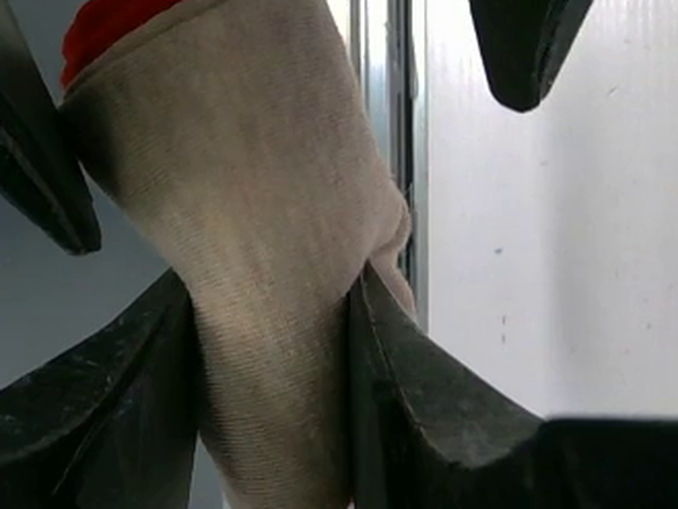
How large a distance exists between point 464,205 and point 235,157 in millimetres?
244

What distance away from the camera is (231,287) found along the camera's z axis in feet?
0.39

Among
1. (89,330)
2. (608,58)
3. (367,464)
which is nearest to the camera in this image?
(367,464)

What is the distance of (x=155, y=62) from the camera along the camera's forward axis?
4.37 inches

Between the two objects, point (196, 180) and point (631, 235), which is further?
point (631, 235)

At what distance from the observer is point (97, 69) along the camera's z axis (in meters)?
0.11

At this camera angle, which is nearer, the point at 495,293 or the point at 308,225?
the point at 308,225

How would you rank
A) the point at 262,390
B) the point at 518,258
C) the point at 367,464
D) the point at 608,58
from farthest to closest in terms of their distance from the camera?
1. the point at 518,258
2. the point at 608,58
3. the point at 262,390
4. the point at 367,464

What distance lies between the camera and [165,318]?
4.41 inches

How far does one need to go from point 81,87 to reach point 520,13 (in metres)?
0.06

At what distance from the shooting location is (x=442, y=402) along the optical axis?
0.09m

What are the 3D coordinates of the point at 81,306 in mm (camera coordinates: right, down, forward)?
(-139, 27, 435)

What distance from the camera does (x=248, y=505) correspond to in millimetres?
128

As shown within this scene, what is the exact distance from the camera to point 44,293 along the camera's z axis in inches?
17.51

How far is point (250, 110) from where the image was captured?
0.11m

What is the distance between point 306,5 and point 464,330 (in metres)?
0.26

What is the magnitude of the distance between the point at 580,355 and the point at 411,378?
0.27 metres

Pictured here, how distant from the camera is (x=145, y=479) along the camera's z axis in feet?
0.29

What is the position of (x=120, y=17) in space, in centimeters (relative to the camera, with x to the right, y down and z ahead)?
(-3.2, -3.5, 11.5)

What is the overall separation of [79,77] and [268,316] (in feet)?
0.15

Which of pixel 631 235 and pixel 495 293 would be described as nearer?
pixel 631 235

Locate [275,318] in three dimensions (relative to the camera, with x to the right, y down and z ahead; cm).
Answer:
(-0.9, 0.9, 11.9)

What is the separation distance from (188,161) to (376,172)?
0.105 ft
